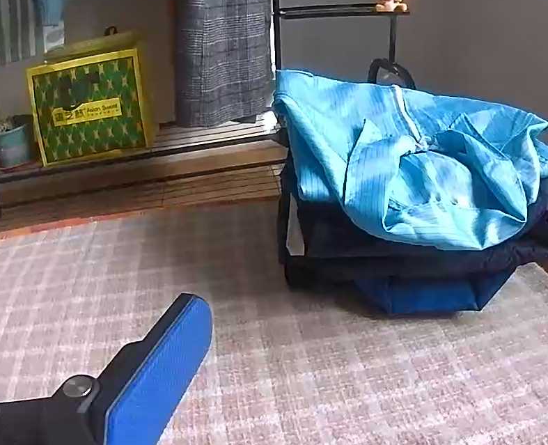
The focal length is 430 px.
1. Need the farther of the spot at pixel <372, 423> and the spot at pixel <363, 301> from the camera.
spot at pixel <363, 301>
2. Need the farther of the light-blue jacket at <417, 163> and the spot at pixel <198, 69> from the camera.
spot at pixel <198, 69>
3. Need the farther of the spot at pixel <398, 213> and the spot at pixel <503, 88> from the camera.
spot at pixel <503, 88>
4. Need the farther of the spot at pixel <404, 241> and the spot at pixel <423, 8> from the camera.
spot at pixel <423, 8>
